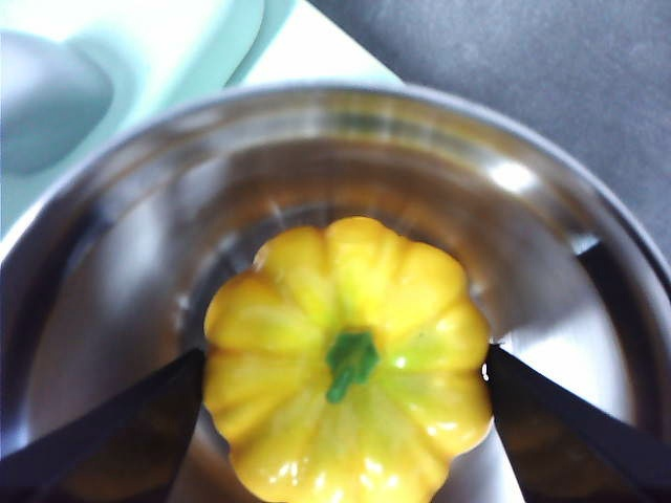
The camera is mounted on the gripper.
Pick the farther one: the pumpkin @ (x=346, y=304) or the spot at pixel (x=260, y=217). The spot at pixel (x=260, y=217) lies farther out.
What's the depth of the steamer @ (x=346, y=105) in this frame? Approximately 9.8 centimetres.
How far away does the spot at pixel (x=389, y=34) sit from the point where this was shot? It's 21.7 centimetres away.
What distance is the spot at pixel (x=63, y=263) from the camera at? It's roughly 9.9 centimetres from the lens.
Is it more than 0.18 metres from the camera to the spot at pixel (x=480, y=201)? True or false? false
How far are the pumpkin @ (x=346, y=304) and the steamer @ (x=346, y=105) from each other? Around 4.4 centimetres, point to point.
